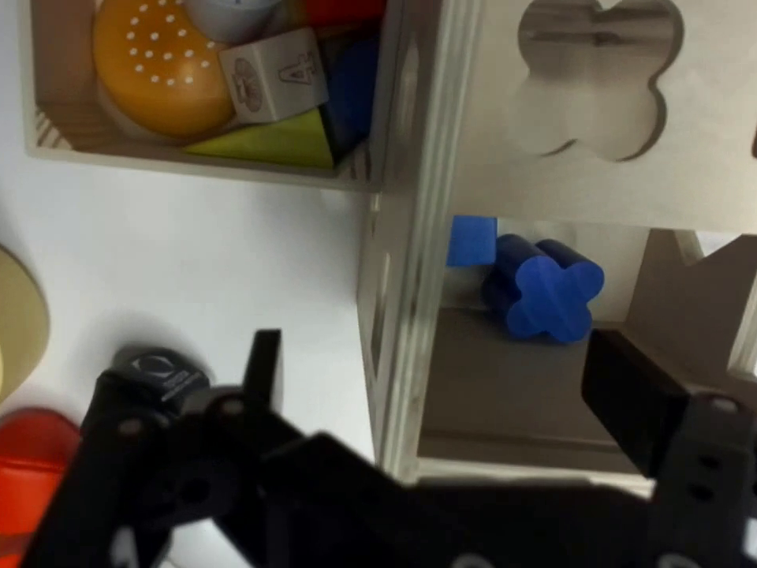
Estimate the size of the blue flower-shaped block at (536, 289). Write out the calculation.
Actual size ≈ 4.4 cm
Opposite edges: (489, 276), (587, 304)
Apparent size = √((587 - 489)² + (304 - 276)²) = 102 px
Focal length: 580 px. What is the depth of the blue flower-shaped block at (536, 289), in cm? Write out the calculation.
Distance from the camera = focal length × actual size / apparent size = 580 × 4.4 / 102 = 25.0 cm
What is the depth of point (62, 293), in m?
0.290
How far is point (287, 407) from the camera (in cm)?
31.0
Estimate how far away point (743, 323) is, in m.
0.222
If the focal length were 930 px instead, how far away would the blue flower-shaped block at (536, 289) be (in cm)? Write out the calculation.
Distance from the camera = focal length × actual size / apparent size = 930 × 4.4 / 102 = 40.1 cm
